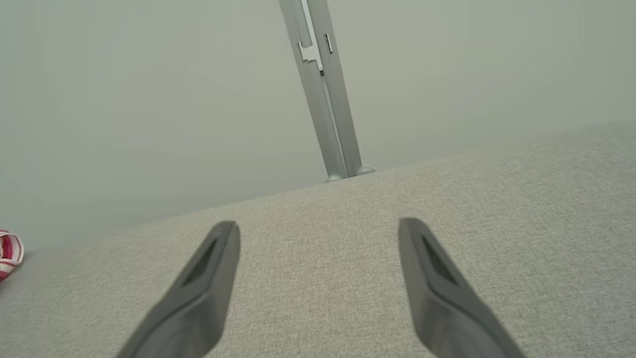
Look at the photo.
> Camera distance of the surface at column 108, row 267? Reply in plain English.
Somewhere near 43.5 centimetres.
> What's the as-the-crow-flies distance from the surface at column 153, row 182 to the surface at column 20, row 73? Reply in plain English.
About 31.5 centimetres apart.
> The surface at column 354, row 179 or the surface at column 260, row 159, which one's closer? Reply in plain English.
The closer one is the surface at column 354, row 179.
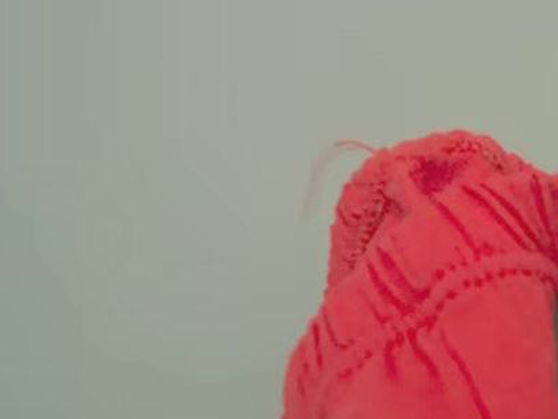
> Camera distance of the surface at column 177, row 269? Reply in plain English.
Somewhere near 64.6 centimetres.
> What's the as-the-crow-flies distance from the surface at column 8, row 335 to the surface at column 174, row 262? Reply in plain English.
About 16.5 centimetres apart.
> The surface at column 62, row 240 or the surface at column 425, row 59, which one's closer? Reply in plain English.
The closer one is the surface at column 425, row 59.
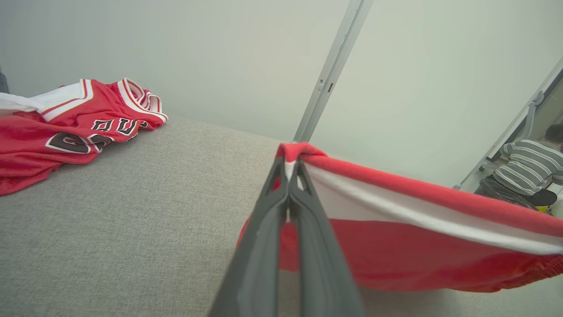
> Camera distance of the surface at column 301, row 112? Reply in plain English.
Somewhere near 81.6 centimetres.
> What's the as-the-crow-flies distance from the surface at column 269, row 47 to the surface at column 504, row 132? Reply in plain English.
About 122.5 centimetres apart.
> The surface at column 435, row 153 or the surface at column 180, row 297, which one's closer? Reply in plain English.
The closer one is the surface at column 180, row 297.
